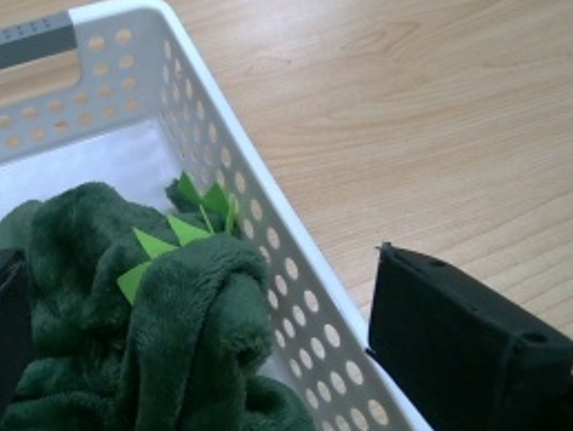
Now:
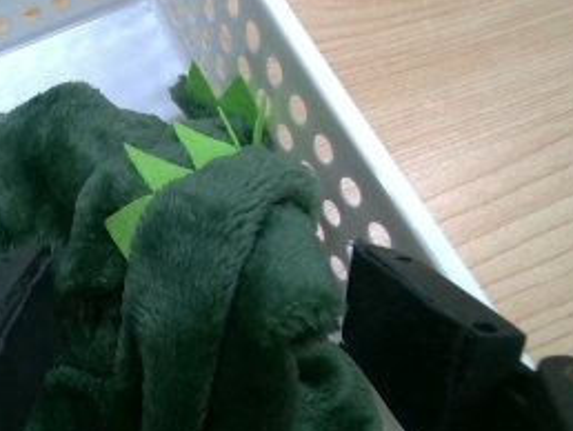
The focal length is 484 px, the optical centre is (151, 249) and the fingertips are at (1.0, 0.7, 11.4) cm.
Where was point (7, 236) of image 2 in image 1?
[38, 291]
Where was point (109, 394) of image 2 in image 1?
[111, 409]
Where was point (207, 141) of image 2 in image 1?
[190, 228]
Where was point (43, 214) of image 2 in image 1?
[68, 275]
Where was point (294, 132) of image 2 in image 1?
[254, 225]
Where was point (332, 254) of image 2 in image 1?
[283, 316]
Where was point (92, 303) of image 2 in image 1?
[102, 341]
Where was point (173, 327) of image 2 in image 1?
[161, 345]
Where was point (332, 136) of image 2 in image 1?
[277, 229]
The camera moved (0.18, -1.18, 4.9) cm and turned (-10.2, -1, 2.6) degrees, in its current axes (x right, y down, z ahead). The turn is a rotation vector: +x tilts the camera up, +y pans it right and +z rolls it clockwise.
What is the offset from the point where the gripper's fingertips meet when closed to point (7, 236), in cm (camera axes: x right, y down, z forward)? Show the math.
In image 1: (38, 291)
Lens distortion: small
With the camera's turn undone = (38, 291) rotated by (10.2, 1, -2.6) degrees = (47, 210)
Disparity in x = 47 - 7 = 40 px
Pixels from centre = 47 - 151 = -104 px
Depth = (focal length * move right - pixels from centre * move ahead) / disparity = (484 * 0.18 - (-104) * 4.9) / 40 = (87.12 - (-509.6)) / 40 = 596.72 / 40 = 14.9 cm
Right of the camera = (x - centre x) * depth / focal length = (7 - 151) * 14.9 / 484 = -4.4 cm
Down from the camera = (y - centre y) * depth / focal length = (236 - 249) * 14.9 / 484 = -0.4 cm
Offset = (right, down, depth) - fingertips = (-4.4, -0.4, 14.9) - (1.0, 0.7, 11.4) = (-5.4, -1.1, 3.5) cm
Between the fingers? no
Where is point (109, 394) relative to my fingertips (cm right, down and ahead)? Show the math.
In image 1: (111, 409)
Lens distortion: small
With the camera's turn undone = (111, 409) rotated by (10.2, 1, -2.6) degrees = (126, 319)
Disparity in y = 319 - 394 = -75 px
Pixels from centre = 319 - 249 = 70 px
Depth = (focal length * move down - pixels from centre * move ahead) / disparity = (484 * (-1.18) - 70 * 4.9) / (-75) = (-571.12 - 343) / (-75) = -914.12 / (-75) = 12.2 cm
Right of the camera = (x - centre x) * depth / focal length = (109 - 151) * 12.2 / 484 = -1.1 cm
Down from the camera = (y - centre y) * depth / focal length = (394 - 249) * 12.2 / 484 = 3.7 cm
Offset = (right, down, depth) - fingertips = (-1.1, 3.7, 12.2) - (1.0, 0.7, 11.4) = (-2.1, 3.0, 0.8) cm
Between the fingers? no
